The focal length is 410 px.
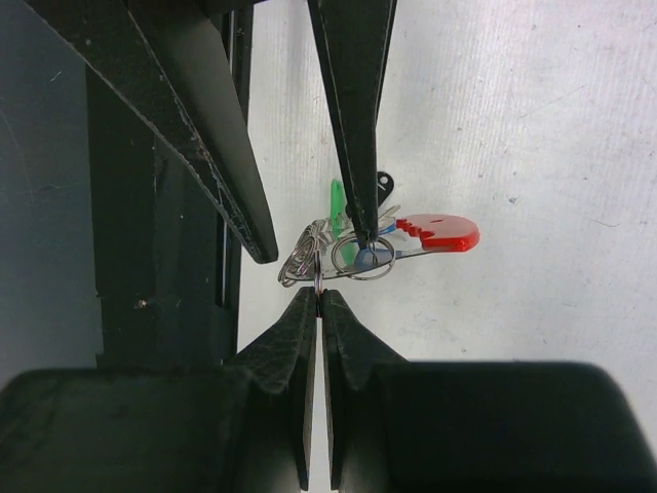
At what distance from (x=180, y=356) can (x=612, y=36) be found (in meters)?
0.452

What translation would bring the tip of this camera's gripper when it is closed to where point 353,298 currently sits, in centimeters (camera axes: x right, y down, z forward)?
(2.7, 2.8, 20.8)

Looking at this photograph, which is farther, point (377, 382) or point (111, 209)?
point (111, 209)

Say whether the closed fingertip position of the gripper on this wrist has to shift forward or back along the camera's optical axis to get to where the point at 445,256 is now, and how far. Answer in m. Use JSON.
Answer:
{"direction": "forward", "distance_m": 0.182}

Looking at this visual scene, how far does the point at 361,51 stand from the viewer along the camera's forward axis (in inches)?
3.14

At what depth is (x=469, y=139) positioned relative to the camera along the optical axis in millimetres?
308

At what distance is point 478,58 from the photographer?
0.295 meters

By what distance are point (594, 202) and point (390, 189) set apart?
152mm

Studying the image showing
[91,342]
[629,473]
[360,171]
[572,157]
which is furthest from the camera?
[91,342]

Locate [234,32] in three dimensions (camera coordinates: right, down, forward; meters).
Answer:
(-0.076, -0.176, 0.331)

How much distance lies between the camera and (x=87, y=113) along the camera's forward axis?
1.223ft

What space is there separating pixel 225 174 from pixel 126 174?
12.99 inches

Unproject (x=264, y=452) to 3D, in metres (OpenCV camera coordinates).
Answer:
(-0.008, 0.027, 0.053)

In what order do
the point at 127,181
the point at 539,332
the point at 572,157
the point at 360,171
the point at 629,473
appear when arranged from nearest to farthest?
the point at 629,473
the point at 360,171
the point at 572,157
the point at 539,332
the point at 127,181

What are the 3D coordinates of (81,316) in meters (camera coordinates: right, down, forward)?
(-0.262, 0.077, 0.428)

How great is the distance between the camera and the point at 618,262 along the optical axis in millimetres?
304

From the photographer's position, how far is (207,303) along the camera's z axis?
0.392 meters

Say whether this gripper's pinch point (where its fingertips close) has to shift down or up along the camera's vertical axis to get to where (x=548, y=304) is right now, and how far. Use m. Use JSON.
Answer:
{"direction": "down", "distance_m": 0.029}

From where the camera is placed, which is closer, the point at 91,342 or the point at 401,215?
the point at 401,215

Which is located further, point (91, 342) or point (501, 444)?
point (91, 342)

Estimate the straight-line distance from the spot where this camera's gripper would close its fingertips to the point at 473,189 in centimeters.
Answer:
21.3

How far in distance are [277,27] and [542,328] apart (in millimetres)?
324

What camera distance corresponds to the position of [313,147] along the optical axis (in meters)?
0.336

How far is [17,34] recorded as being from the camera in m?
0.371

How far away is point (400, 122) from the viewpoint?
317mm

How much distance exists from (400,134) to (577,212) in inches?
5.75

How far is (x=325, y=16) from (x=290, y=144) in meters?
0.270
